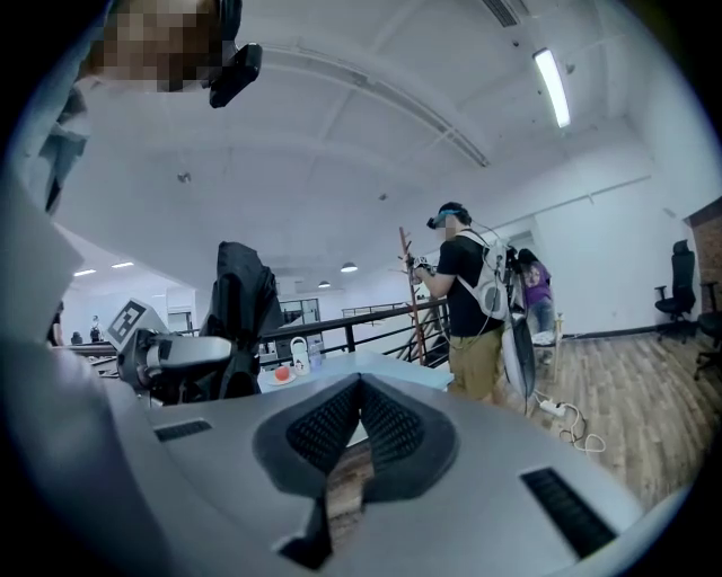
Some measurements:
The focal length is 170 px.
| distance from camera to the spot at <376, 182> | 3.301 m. |
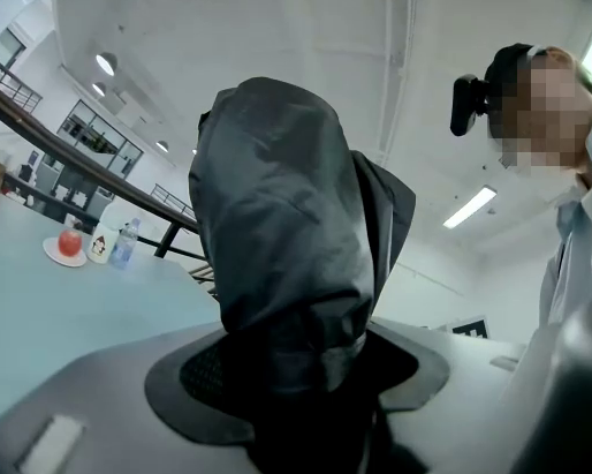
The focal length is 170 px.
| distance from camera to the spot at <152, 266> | 0.692 m. |
